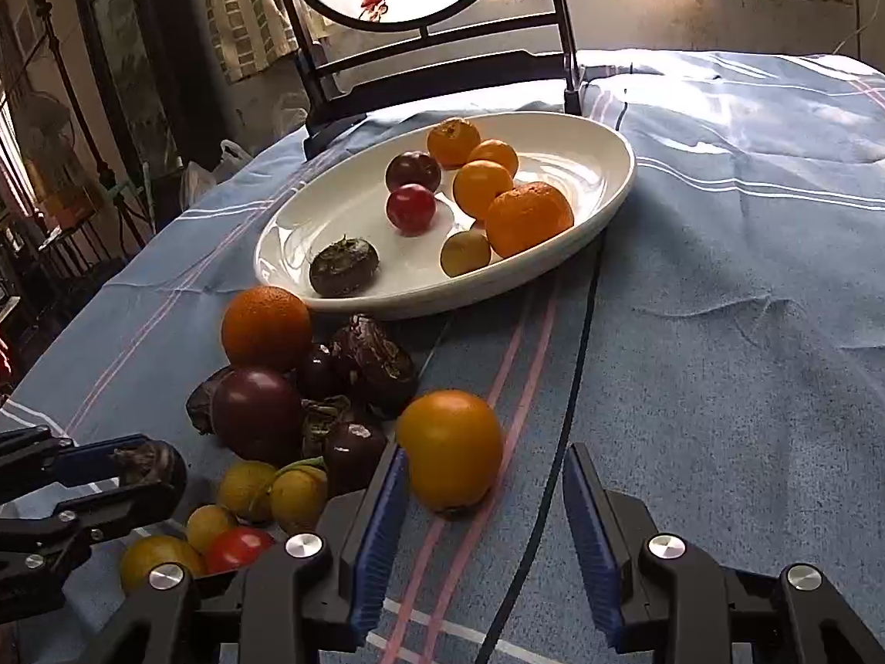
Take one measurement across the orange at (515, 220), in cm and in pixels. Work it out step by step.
Physical size: about 4.3 cm
Endpoints: (487, 234), (565, 197)
Apparent size = sqrt((565 - 487)^2 + (234 - 197)^2) = 86 px
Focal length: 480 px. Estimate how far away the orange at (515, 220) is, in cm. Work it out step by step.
Depth = focal length * physical size / apparent size = 480 * 4.3 / 86 = 24.0 cm
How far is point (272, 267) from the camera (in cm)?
28.1
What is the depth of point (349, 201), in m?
0.37
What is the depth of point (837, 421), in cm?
13.5
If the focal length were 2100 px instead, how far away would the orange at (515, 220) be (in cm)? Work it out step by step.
Depth = focal length * physical size / apparent size = 2100 * 4.3 / 86 = 105.0 cm
